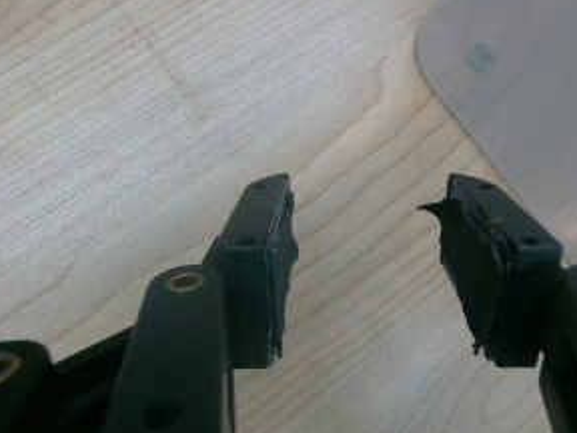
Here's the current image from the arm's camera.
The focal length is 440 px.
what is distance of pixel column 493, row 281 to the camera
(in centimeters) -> Close to 7.9 cm.
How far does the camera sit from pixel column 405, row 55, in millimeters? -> Its depth is about 171 mm.
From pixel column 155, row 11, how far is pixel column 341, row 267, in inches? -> Roughly 4.6 in in a straight line.
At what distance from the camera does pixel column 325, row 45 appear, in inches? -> 6.7 in, roughly.
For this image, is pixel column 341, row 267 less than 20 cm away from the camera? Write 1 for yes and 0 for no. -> 1
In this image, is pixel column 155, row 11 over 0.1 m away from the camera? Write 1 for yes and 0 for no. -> 1
